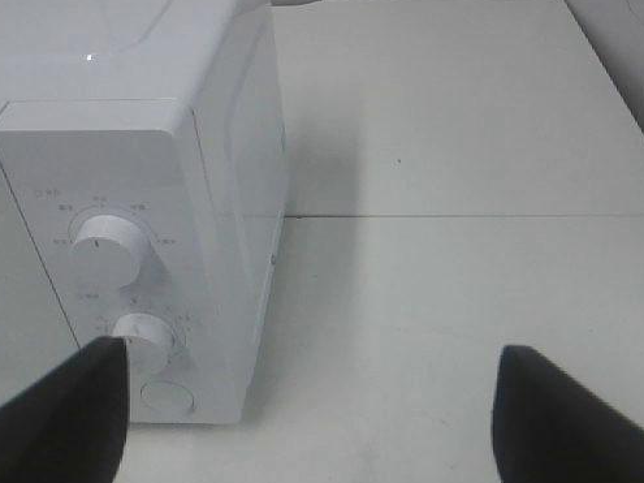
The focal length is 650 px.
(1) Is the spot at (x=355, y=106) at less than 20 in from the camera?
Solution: No
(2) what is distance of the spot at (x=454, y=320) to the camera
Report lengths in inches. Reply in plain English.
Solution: Roughly 20.7 in from the viewpoint.
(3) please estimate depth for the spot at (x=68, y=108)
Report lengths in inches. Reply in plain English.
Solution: Depth: 12.6 in.
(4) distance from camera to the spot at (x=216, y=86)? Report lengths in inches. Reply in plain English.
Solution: Roughly 14.7 in.
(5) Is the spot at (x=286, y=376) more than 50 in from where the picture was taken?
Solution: No
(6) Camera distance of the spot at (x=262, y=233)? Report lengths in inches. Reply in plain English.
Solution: The depth is 20.1 in.
